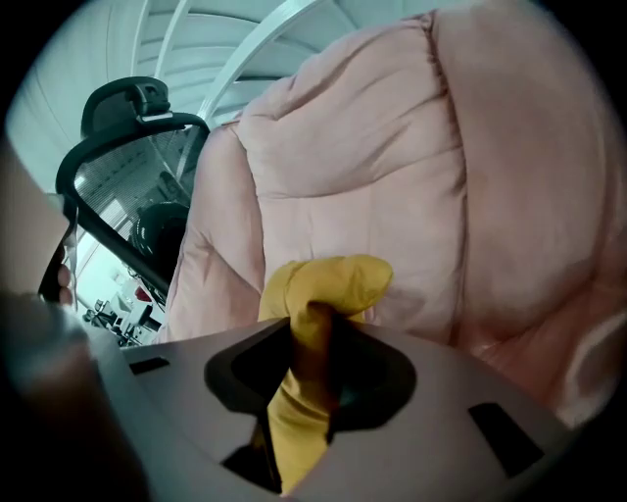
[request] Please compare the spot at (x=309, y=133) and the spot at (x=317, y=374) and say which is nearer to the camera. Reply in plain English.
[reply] The spot at (x=317, y=374) is in front.
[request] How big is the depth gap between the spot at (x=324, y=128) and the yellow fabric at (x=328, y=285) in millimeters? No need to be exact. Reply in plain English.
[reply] Roughly 70 mm.
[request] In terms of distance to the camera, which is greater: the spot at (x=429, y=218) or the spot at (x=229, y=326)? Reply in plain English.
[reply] That's the spot at (x=229, y=326).
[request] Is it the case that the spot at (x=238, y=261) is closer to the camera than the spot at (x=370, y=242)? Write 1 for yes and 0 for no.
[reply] 0
